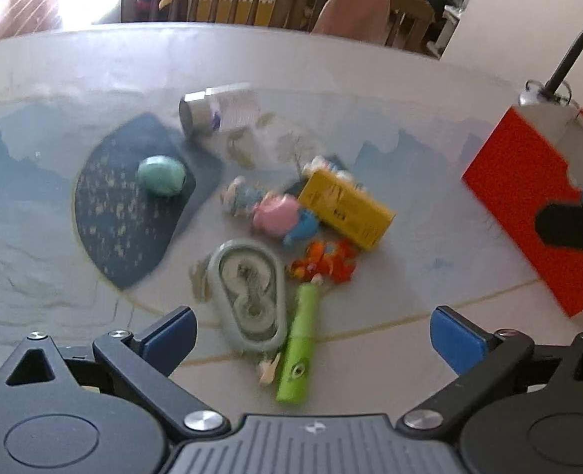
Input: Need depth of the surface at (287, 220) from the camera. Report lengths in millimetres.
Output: Approx. 261 mm.
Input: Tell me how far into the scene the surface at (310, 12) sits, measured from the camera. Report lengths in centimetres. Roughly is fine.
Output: Approx. 92 cm.
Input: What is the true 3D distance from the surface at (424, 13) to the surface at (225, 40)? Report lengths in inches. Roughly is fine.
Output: Approx. 31 in.
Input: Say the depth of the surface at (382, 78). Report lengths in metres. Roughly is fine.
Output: Approx. 0.50 m.
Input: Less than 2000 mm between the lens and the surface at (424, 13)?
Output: Yep.
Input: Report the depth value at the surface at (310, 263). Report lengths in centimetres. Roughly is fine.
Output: Approx. 26 cm.
